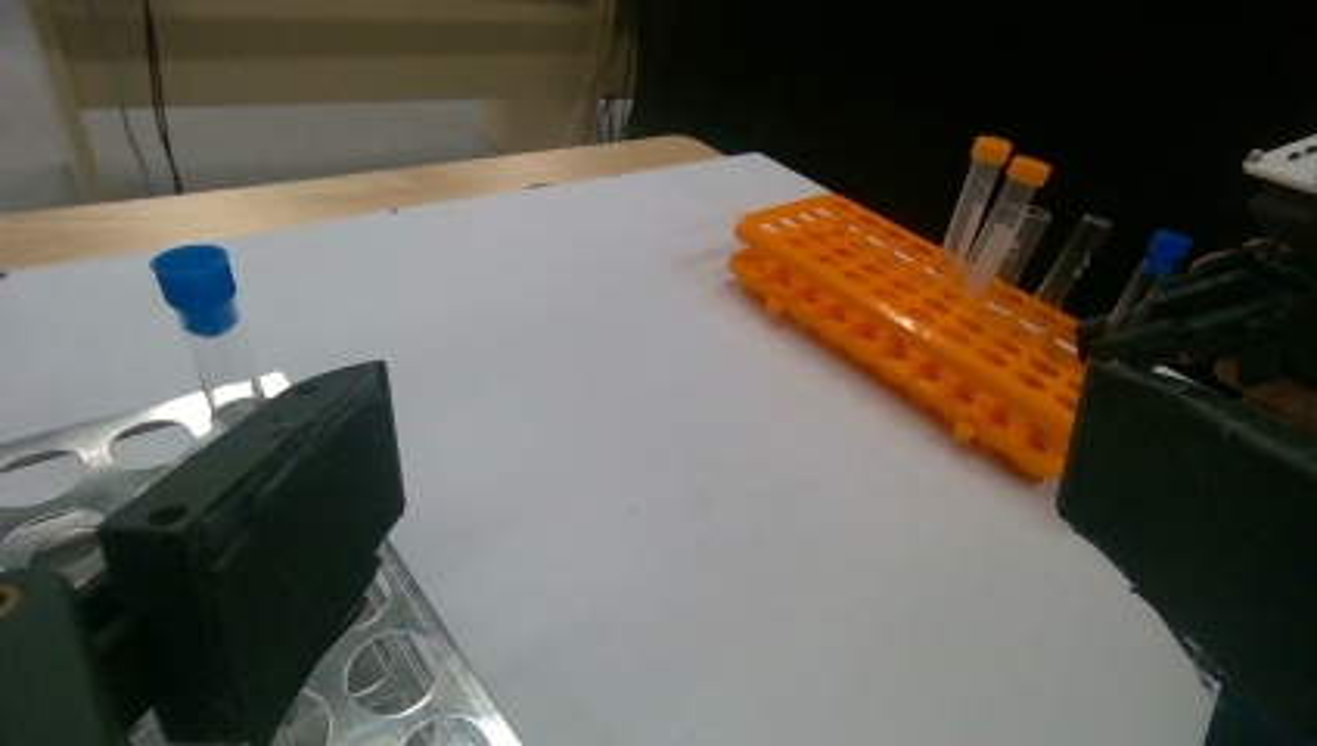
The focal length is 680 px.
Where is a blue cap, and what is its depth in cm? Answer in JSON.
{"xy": [194, 275], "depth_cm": 15.9}
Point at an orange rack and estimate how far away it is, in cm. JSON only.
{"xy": [843, 271], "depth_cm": 41.0}
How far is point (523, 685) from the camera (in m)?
0.223
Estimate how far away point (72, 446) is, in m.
0.173
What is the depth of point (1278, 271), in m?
0.341
